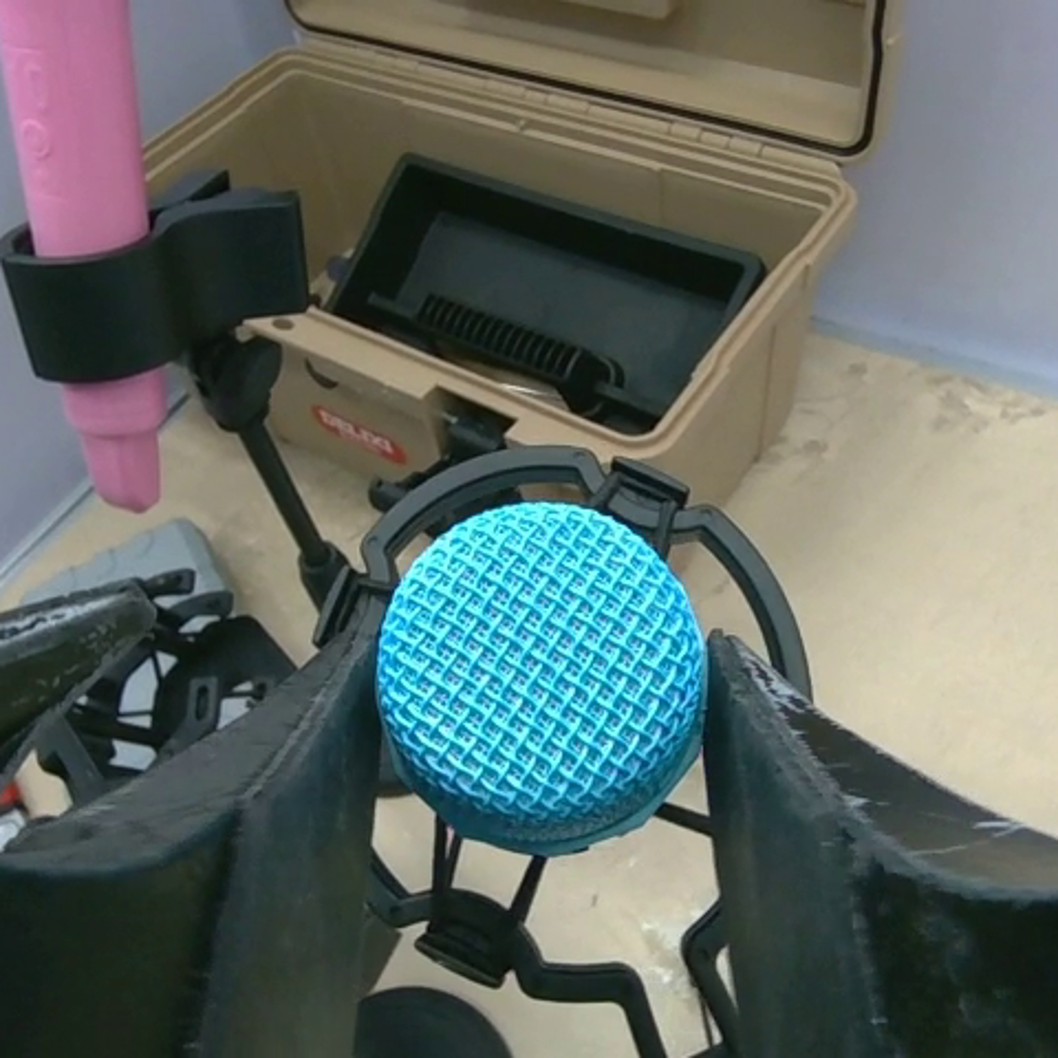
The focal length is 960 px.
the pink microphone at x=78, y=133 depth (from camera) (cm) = 26.2
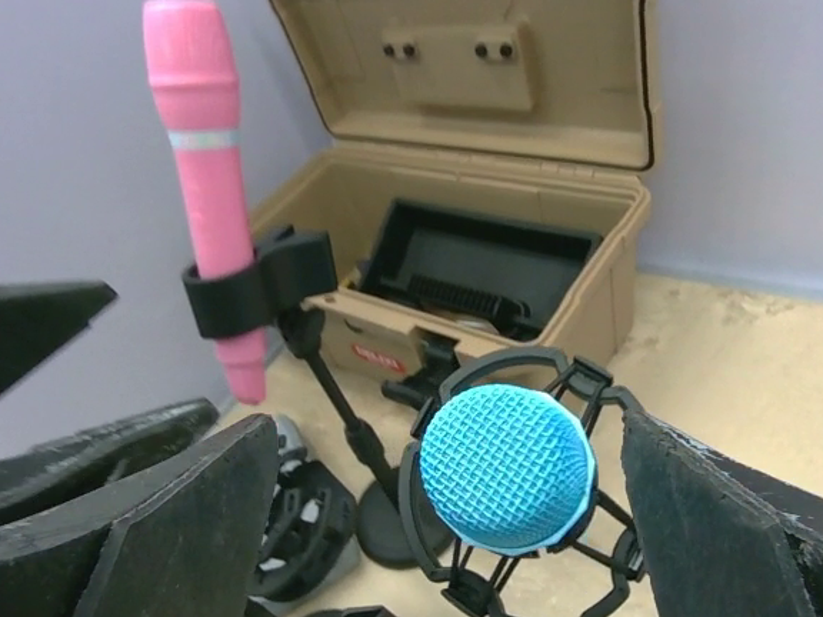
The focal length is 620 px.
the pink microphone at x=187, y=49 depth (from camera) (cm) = 30.7
